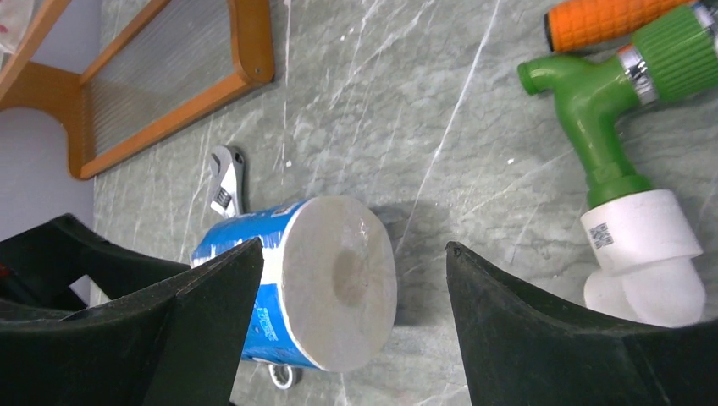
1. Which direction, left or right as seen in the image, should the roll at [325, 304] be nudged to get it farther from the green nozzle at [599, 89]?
Left
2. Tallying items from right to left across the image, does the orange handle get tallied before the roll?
Yes
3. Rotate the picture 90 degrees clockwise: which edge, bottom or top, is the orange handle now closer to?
Bottom
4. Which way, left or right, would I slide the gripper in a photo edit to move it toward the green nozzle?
Right
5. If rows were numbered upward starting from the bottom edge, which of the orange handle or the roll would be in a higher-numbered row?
The orange handle
